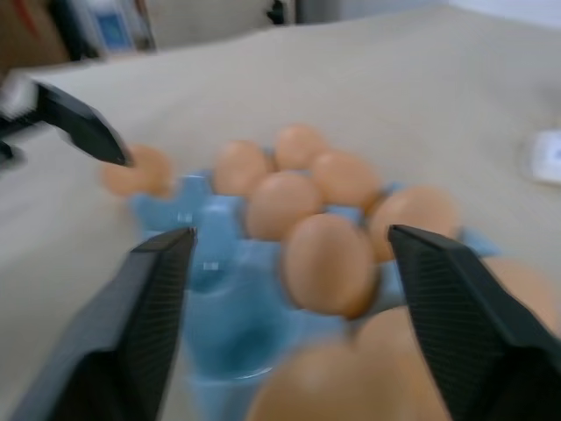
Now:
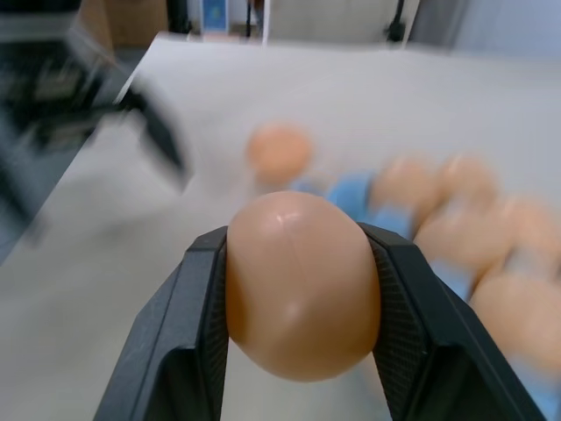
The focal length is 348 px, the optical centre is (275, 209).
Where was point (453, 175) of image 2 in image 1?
[287, 145]
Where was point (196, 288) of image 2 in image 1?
on the gripper
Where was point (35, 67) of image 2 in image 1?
out of view
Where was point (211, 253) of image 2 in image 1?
on the gripper
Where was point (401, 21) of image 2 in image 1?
[280, 0]
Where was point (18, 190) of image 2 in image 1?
out of view
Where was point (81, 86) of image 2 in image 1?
out of view
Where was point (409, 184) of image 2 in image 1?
[243, 165]
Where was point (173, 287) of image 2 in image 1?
on the gripper
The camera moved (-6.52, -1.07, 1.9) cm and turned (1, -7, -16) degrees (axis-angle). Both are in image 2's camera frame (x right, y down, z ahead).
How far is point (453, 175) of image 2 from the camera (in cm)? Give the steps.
Same point in image 1: (287, 145)
Lens distortion: small
Corrected for the turn = (287, 145) rotated by (-1, 7, 16) degrees = (346, 162)
Disparity in x = 346 - 453 = -107 px
Pixels from centre = 346 - 275 = 71 px
Depth = (focal length * move right - pixels from centre * move ahead) / disparity = (348 * (-6.52) - 71 * 1.9) / (-107) = (-2268.96 - 134.9) / (-107) = -2403.86 / (-107) = 22.5 cm
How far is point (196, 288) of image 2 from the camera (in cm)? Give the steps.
Same point in image 1: it moves with the camera, so can't triangulate
Estimated depth ≈ 6.7 cm
